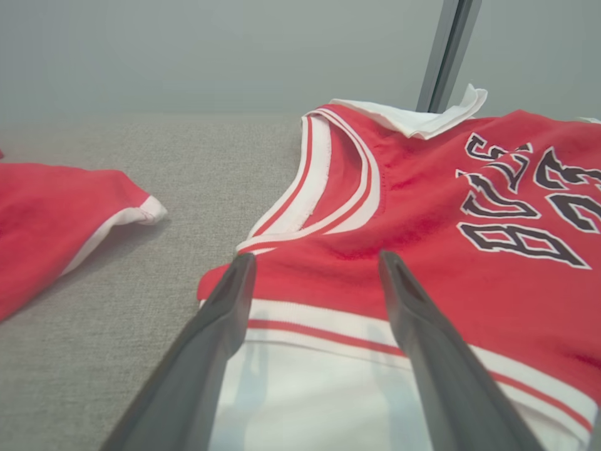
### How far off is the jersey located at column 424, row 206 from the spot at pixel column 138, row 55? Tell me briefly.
I'd say 55.1 cm.

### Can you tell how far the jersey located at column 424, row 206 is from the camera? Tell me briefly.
It's 16.4 cm away.

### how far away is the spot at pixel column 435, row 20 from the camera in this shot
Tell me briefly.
It's roughly 52.1 cm from the lens.

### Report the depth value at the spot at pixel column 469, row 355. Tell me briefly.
Somewhere near 6.3 cm.

